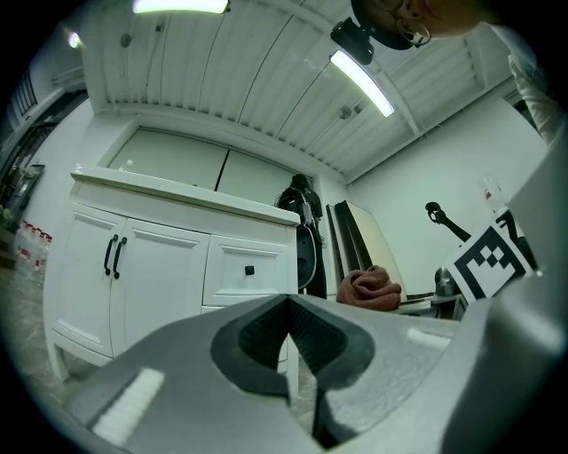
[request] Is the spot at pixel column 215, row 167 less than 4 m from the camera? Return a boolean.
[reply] true
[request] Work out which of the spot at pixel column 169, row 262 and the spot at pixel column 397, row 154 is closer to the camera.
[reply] the spot at pixel column 169, row 262
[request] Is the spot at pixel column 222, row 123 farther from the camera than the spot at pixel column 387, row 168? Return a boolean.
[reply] false
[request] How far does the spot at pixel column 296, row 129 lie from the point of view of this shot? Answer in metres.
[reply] 2.12 m
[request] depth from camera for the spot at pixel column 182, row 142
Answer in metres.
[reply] 1.73 m
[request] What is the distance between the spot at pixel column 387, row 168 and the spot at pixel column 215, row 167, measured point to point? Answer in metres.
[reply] 3.37 m
